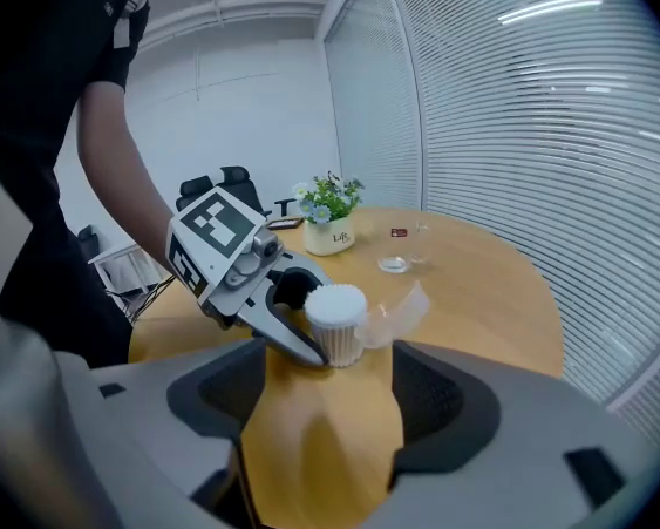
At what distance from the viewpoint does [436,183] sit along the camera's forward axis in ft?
2.293

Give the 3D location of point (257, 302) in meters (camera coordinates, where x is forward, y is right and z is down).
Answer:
(0.160, -0.069, 0.036)

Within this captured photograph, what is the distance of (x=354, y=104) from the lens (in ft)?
3.496

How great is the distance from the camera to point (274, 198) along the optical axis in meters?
1.764

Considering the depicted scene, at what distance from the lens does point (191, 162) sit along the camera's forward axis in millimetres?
1411

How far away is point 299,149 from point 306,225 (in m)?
1.587

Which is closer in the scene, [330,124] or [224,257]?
[224,257]

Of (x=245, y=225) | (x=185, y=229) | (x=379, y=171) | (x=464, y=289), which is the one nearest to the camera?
(x=185, y=229)

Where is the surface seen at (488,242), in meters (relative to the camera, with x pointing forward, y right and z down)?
(0.394, 0.438, -0.057)

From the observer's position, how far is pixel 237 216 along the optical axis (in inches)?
6.11

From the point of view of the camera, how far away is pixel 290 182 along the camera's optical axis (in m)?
1.706

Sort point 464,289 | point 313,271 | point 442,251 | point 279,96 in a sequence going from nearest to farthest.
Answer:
point 313,271, point 464,289, point 442,251, point 279,96

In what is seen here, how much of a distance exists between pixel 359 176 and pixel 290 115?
3.170 feet

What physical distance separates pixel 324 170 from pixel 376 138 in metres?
0.793

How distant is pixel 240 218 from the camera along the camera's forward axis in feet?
0.517

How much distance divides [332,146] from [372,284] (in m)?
1.753

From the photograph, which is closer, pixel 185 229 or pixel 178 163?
pixel 185 229

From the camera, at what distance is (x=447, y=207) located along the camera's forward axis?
686 mm

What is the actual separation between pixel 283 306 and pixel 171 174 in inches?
89.03

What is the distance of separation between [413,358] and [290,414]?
0.135 meters

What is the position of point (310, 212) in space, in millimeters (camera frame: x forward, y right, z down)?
(335, -39, -101)

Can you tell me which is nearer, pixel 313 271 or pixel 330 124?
pixel 313 271

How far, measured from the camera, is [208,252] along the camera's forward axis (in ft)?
0.402
